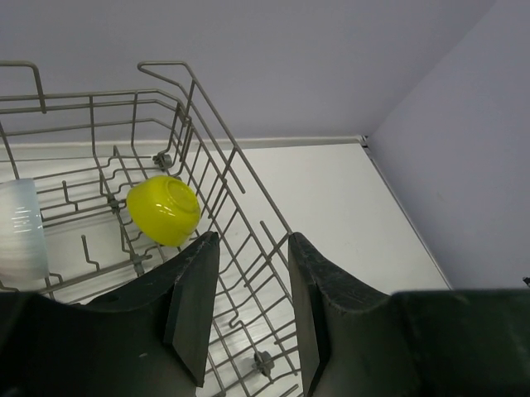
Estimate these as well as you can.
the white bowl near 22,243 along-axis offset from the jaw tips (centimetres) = 9
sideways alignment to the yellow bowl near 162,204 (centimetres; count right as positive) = -13
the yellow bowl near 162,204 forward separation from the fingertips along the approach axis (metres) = 0.19
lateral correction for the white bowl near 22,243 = left
